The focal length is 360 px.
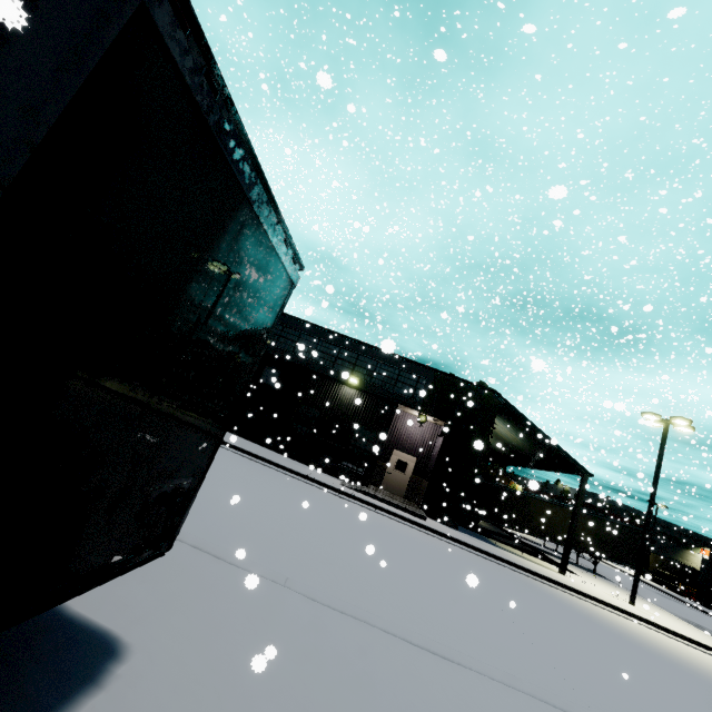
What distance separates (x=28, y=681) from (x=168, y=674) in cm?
94

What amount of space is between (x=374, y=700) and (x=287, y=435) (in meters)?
17.8

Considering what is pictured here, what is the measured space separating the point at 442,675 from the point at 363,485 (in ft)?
51.3

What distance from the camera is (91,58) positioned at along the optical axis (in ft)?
4.09

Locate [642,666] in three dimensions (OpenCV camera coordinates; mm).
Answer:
(7519, 8161, 9344)

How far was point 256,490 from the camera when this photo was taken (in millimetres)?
11266

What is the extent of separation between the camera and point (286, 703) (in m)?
3.12

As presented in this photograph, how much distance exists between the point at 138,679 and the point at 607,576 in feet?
133

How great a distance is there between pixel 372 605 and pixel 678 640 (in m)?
17.3

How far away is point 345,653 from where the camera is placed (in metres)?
4.17

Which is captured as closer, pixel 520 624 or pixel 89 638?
pixel 89 638

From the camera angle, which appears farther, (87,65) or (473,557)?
(473,557)

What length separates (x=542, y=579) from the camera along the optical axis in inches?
623

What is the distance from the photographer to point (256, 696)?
3053 mm

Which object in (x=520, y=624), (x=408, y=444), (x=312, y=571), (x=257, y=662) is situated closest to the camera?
(x=257, y=662)

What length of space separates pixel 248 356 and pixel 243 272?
33.6 inches

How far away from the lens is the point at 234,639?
12.0ft

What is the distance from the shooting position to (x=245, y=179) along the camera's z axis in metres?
2.26

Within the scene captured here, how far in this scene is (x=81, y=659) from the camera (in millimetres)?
2746

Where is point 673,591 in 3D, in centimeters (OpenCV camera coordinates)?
(3792, 2809, 4250)

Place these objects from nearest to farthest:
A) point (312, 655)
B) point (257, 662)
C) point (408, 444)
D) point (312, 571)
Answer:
point (257, 662) < point (312, 655) < point (312, 571) < point (408, 444)

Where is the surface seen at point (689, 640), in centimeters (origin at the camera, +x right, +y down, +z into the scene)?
(1422, 1213, 1520)
